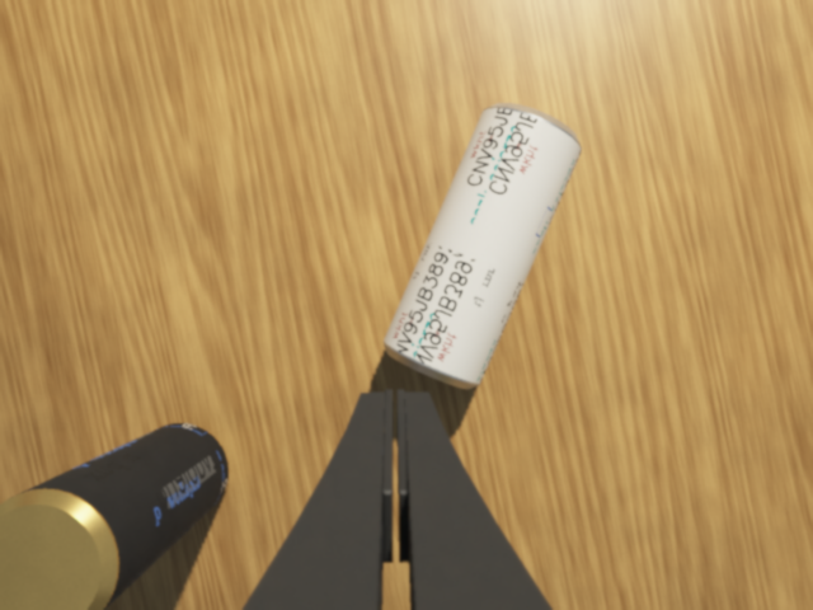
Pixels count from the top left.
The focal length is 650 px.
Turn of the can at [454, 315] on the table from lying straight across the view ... 67°
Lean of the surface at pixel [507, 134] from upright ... 66°
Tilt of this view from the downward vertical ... 2°
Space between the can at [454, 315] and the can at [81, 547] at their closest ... 10.6 cm
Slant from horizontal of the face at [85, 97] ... 0°
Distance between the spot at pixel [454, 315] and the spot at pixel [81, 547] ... 17.4 cm
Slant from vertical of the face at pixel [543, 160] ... 69°
